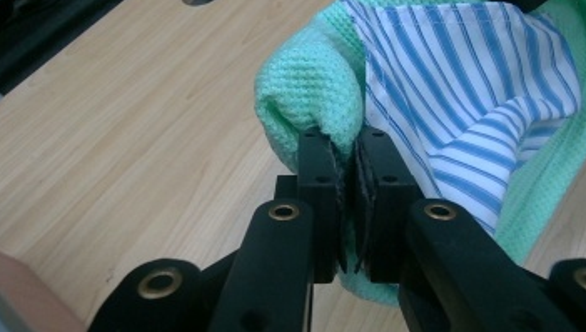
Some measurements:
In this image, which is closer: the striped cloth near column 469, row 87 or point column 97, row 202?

The striped cloth near column 469, row 87.

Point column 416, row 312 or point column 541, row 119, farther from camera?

Point column 541, row 119.

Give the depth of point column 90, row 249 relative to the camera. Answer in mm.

Roughly 267 mm.

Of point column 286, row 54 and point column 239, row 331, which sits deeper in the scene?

Point column 286, row 54.

